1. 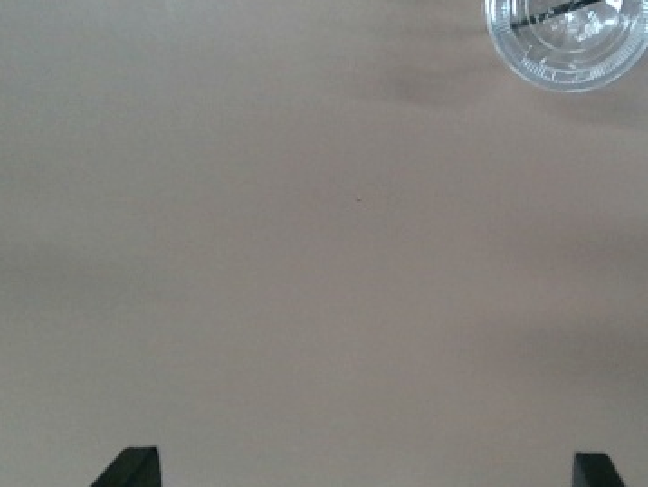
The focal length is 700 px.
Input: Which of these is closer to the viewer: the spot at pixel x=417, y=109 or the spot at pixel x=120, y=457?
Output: spot at pixel x=120, y=457
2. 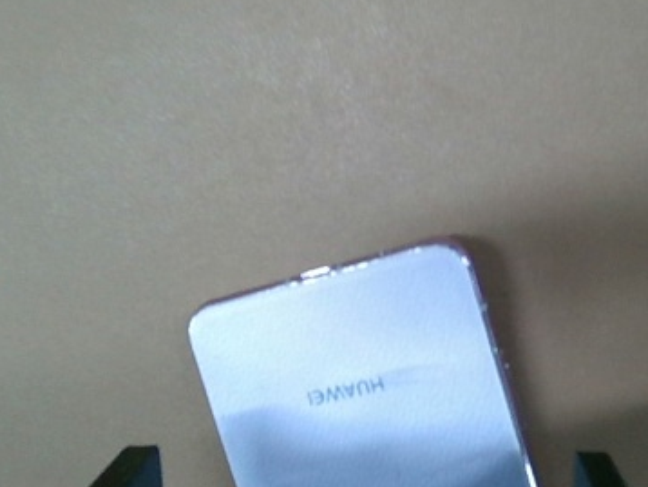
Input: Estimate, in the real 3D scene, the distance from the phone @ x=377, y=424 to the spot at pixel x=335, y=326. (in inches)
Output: 1.0
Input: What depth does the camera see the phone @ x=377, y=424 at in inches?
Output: 6.8
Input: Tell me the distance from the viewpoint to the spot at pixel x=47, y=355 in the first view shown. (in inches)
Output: 25.2
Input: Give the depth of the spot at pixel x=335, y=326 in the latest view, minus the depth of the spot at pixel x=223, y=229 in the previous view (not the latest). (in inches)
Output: -16.3
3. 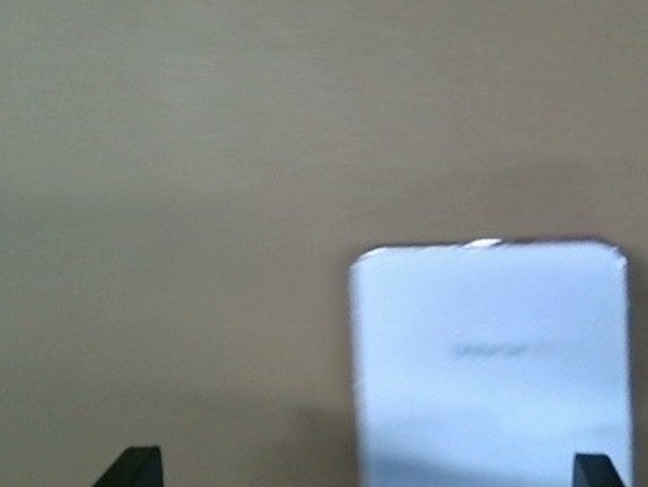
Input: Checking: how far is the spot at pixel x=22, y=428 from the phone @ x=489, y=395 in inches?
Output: 6.1
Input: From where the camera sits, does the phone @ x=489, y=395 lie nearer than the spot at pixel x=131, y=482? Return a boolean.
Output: False
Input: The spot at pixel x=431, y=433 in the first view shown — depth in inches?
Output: 23.8
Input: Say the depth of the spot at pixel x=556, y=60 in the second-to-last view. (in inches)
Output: 6.5
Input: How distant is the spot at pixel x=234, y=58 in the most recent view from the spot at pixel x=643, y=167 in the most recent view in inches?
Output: 5.0
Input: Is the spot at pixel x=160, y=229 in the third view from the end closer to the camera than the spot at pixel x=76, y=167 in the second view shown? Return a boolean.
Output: False
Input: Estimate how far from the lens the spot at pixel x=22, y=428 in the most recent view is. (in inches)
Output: 9.9
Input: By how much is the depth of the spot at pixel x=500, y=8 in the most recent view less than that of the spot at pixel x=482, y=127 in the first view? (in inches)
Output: 13.2
